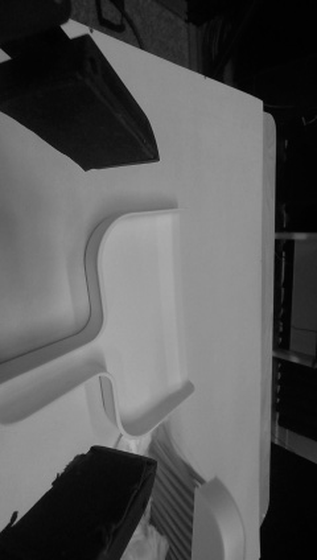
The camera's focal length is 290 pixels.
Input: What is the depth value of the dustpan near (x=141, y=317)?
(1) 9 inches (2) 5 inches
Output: (1) 9 inches
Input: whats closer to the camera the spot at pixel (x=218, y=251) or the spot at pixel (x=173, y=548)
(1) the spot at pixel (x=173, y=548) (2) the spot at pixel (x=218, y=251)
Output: (1) the spot at pixel (x=173, y=548)
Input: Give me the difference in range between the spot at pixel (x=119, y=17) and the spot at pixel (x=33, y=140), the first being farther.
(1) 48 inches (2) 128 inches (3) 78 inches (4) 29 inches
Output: (4) 29 inches
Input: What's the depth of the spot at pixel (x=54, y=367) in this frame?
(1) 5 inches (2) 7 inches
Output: (2) 7 inches
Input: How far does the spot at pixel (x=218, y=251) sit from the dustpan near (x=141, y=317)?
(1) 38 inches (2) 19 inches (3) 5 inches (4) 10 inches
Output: (3) 5 inches
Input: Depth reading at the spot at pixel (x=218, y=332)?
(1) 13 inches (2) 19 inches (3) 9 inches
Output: (1) 13 inches
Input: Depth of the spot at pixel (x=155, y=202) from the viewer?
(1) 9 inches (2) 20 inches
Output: (1) 9 inches
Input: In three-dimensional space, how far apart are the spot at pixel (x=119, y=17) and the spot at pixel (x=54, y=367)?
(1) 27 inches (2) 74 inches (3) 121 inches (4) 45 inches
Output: (4) 45 inches
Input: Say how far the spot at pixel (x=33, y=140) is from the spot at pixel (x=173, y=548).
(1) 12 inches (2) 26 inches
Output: (1) 12 inches
